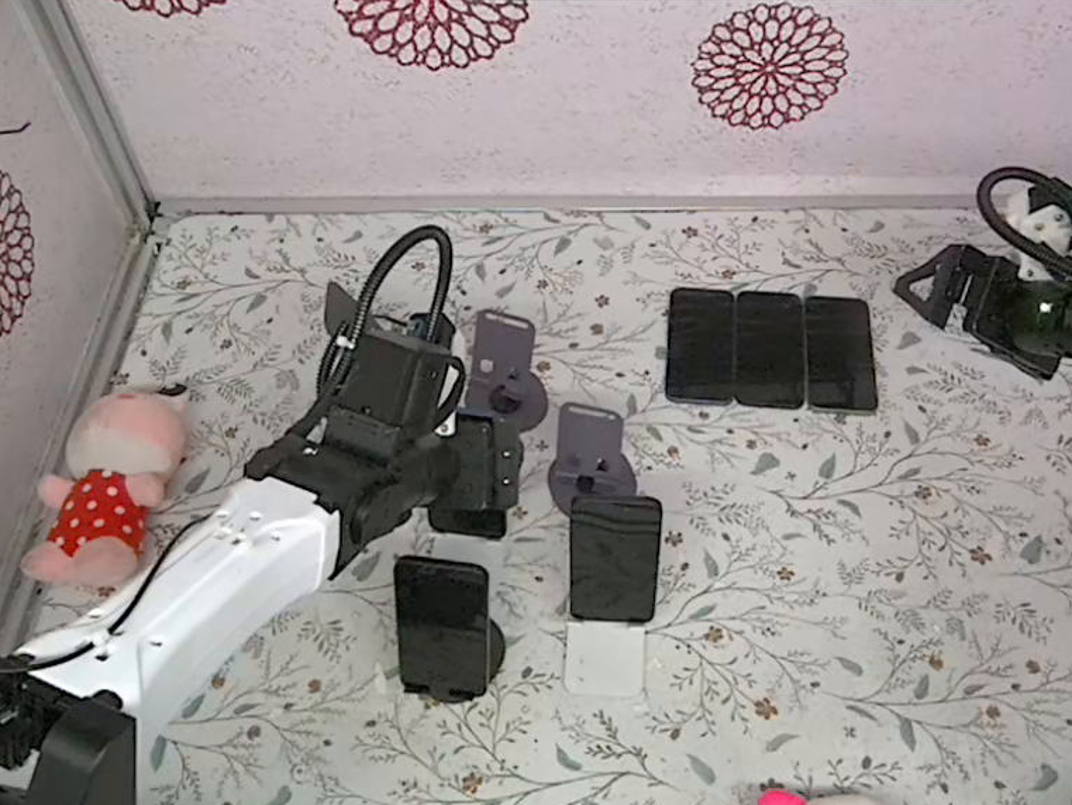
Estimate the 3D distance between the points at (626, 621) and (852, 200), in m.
0.62
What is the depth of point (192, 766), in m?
0.84
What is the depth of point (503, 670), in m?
0.89
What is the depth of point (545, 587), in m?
0.94
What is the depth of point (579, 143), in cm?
122.8
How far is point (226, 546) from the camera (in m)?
0.55
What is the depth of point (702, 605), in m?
0.93
